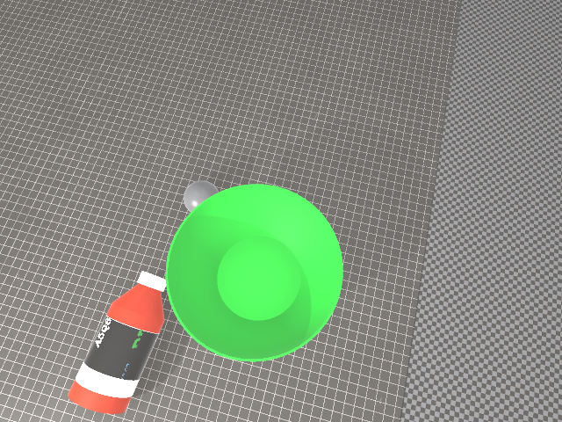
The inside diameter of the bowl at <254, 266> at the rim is 16.9 cm.
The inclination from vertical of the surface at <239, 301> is 90 deg.
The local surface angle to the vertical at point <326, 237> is 19 deg.
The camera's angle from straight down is 18 deg.
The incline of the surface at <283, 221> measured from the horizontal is 61 deg.
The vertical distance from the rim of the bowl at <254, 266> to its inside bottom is 7.4 cm.
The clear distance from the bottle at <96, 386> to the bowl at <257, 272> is 2.8 cm.
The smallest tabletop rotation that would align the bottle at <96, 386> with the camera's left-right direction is 70 deg.
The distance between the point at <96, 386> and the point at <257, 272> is 19.4 cm.
